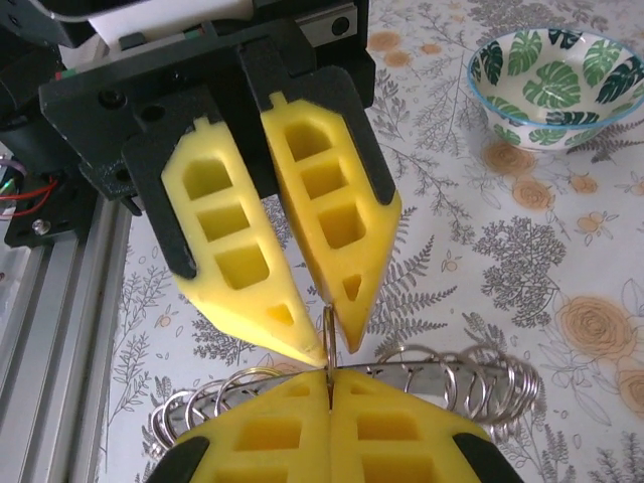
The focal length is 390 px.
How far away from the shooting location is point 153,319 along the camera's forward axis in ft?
0.911

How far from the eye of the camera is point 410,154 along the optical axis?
336 millimetres

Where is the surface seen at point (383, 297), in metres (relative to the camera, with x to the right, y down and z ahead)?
(0.040, 0.038, 0.265)

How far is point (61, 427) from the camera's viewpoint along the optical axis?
0.243m

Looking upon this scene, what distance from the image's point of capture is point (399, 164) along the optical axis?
33.1cm

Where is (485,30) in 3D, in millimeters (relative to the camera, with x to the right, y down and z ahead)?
(176, -231, 427)

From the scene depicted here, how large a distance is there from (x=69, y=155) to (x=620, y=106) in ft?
1.469

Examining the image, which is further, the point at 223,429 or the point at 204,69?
the point at 204,69

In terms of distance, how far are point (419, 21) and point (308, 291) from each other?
36.4cm

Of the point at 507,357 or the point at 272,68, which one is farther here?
the point at 507,357

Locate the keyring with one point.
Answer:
(483, 382)

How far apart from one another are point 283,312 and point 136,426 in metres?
0.203

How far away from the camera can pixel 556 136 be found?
268 mm

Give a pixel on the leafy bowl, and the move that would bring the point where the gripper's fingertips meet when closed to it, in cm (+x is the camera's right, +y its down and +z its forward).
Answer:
[553,86], offset (19.5, -16.8, 23.9)

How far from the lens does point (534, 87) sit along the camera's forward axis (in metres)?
0.338

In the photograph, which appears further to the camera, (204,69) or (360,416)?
(204,69)

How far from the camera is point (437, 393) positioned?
22.4 centimetres

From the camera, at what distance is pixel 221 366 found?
251mm

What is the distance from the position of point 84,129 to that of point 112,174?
0.055 ft
